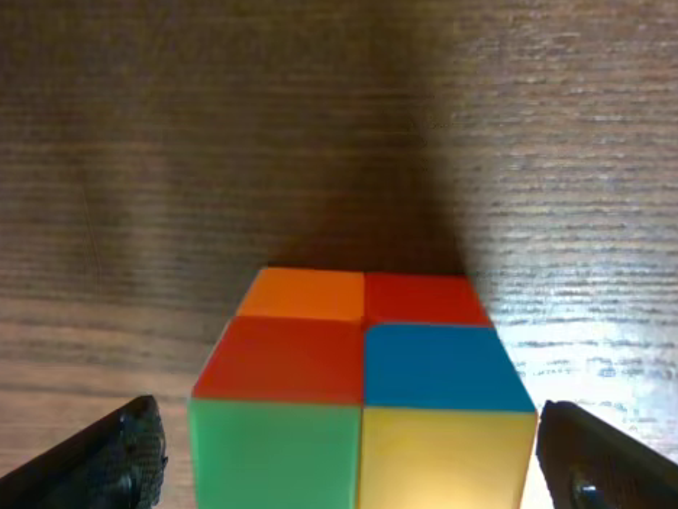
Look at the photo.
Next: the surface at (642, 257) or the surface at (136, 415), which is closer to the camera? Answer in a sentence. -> The nearer to the camera, of the surface at (642, 257) and the surface at (136, 415), is the surface at (136, 415).
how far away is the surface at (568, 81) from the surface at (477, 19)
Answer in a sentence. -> The real-world distance between the surface at (477, 19) and the surface at (568, 81) is approximately 0.024 m.
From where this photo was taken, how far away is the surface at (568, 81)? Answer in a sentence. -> The distance from the camera to the surface at (568, 81) is 0.097 m.
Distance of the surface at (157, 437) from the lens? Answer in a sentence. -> In this image, the depth of the surface at (157, 437) is roughly 0.094 m.
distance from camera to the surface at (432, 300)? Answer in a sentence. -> The surface at (432, 300) appears at a camera distance of 0.099 m.
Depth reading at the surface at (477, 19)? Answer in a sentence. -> The estimated depth of the surface at (477, 19) from the camera is 0.095 m.
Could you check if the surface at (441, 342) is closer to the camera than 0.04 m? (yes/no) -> No.
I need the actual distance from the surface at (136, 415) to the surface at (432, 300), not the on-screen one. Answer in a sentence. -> A string stretched from the surface at (136, 415) to the surface at (432, 300) would measure 0.061 m.
